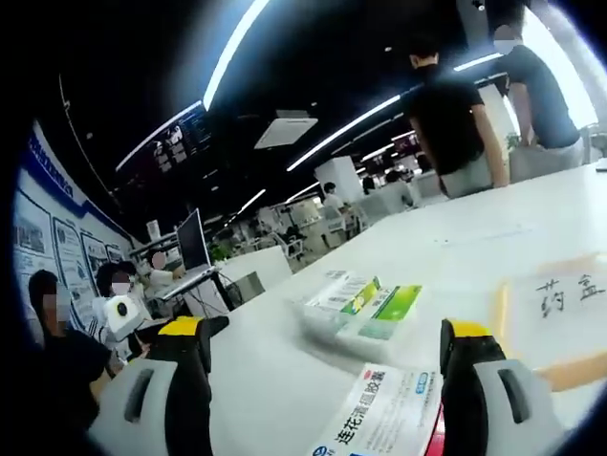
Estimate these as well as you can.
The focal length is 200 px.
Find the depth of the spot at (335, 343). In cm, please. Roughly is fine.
around 25 centimetres
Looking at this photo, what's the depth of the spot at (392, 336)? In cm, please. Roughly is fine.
around 18 centimetres
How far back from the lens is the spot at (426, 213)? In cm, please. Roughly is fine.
around 76 centimetres
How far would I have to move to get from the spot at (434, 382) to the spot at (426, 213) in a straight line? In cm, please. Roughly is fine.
around 82 centimetres
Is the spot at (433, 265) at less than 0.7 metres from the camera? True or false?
true
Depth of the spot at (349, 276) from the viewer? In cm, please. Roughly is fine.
around 33 centimetres
